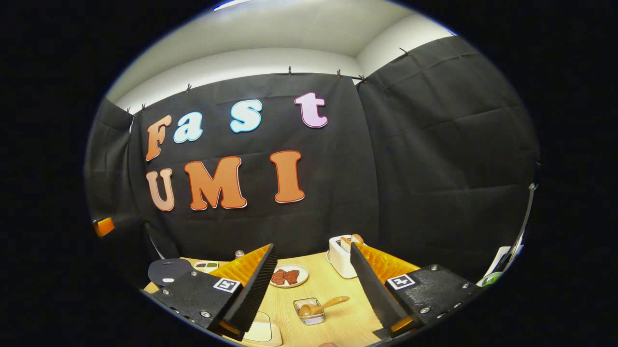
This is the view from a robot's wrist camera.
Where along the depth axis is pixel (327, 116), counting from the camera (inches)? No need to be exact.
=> 36 in
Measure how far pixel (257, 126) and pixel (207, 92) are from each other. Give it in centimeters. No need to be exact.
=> 50 cm
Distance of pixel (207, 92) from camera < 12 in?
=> no
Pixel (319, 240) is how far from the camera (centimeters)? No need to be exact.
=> 87 cm
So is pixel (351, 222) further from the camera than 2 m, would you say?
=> no
